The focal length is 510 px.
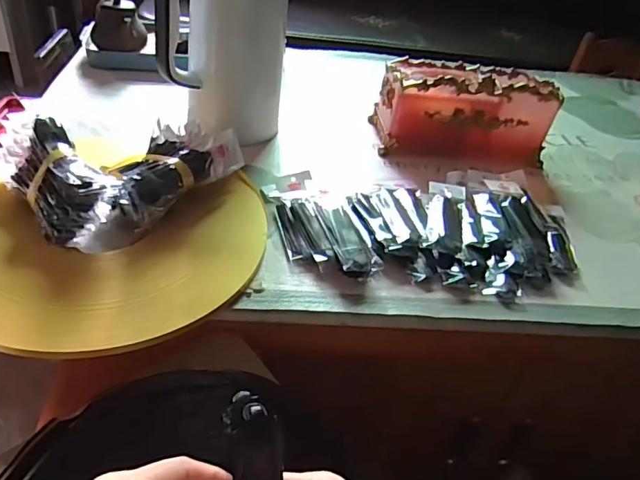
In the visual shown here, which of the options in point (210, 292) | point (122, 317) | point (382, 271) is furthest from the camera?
point (382, 271)

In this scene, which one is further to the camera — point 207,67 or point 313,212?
point 207,67

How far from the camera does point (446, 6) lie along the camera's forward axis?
196.3cm

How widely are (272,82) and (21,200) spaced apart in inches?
15.34

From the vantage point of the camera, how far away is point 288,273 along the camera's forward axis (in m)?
0.581

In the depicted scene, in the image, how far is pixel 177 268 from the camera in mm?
541

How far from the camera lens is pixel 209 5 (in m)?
0.689

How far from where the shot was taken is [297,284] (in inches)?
22.38

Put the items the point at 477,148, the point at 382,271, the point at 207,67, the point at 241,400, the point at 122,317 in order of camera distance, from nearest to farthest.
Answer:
the point at 241,400, the point at 122,317, the point at 382,271, the point at 207,67, the point at 477,148

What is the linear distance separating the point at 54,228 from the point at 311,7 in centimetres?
187.0

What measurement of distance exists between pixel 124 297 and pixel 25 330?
0.296 ft

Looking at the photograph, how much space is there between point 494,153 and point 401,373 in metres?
0.406

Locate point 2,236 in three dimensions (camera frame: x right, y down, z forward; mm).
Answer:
(-349, -3, 540)

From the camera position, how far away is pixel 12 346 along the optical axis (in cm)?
43.0

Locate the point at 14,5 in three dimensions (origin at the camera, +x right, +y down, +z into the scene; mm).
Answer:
(-1162, -890, 1870)

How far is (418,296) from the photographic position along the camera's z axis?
581 mm

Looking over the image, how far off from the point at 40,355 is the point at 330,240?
319mm

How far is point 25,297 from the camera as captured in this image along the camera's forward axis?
479 millimetres

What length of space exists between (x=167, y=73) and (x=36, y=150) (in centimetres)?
21.9

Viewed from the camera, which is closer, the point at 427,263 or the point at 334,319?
the point at 334,319

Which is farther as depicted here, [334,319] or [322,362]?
[322,362]

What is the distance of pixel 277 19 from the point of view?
71.9 centimetres

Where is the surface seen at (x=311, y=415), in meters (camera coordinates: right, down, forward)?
(-0.011, 0.229, 0.667)
